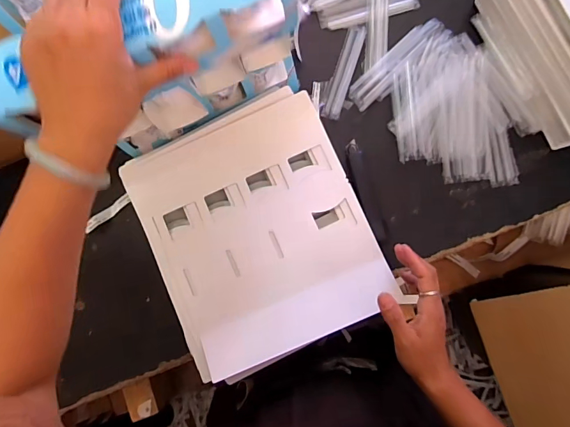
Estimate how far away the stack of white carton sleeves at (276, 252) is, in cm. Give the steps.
Edge pixels: (207, 127), (308, 344)
True size ≈ 33.0 cm
Size in pixels = √((308 − 207)² + (344 − 127)²) = 239 px
Focal length ≈ 390 px
Distance = focal length × true size ÷ size in pixels = 390 × 33.0 ÷ 239 = 53.8 cm
